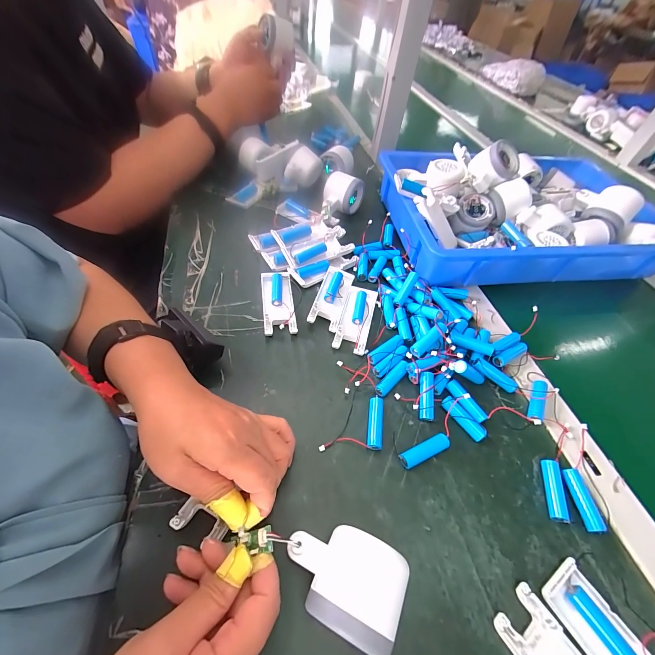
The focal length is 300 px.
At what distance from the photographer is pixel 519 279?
1.427 ft

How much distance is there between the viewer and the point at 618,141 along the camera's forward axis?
0.85 meters

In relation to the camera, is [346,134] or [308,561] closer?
[308,561]

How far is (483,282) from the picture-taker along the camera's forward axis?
439 mm

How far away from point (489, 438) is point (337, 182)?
1.444 feet

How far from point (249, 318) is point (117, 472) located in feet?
0.67

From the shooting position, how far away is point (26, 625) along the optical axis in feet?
0.55

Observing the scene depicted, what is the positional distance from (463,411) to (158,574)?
297mm

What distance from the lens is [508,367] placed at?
0.36 m

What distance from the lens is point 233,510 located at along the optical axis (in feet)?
0.70

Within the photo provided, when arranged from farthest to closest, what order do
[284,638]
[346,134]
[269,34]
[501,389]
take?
[346,134]
[269,34]
[501,389]
[284,638]

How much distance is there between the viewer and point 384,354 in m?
0.35

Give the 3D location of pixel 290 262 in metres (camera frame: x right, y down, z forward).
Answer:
(-0.052, -0.092, 0.427)

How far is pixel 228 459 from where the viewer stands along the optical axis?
203mm

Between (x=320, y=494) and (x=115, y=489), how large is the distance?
165mm

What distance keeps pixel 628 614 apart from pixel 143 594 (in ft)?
1.22

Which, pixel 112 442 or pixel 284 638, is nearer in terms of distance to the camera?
pixel 284 638

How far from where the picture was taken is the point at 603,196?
1.549 ft

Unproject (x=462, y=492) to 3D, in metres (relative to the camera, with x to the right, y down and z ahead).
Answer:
(0.125, 0.153, 0.280)

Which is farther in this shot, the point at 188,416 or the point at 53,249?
the point at 53,249

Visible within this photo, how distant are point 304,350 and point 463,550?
23.9 centimetres

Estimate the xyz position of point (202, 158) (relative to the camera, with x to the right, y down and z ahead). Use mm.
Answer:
(-226, -307, 549)

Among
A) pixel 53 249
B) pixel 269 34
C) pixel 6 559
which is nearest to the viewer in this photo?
pixel 6 559
